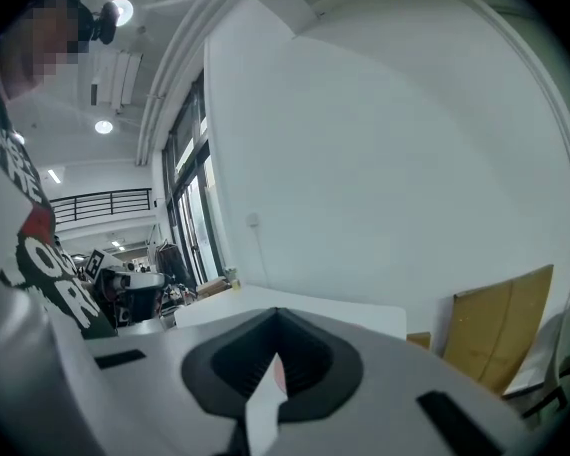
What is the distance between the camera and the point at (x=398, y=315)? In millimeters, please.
about 393 mm
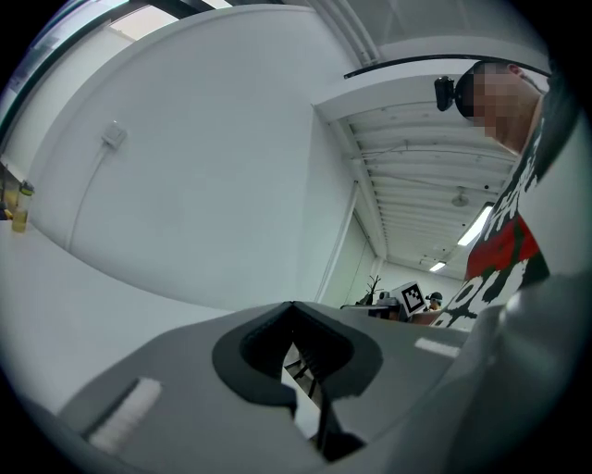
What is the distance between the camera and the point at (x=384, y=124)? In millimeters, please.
about 1044 mm
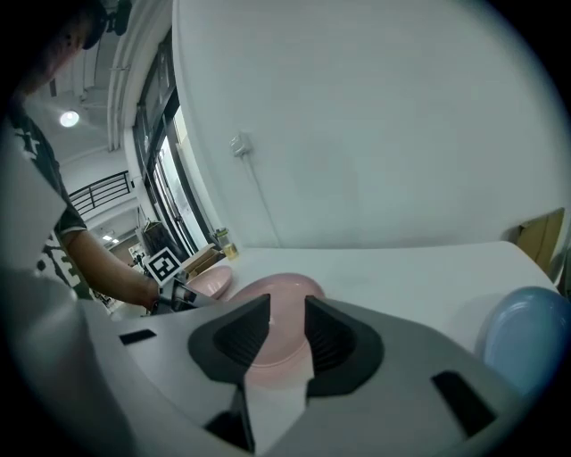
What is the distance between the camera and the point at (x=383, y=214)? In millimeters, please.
about 382 mm
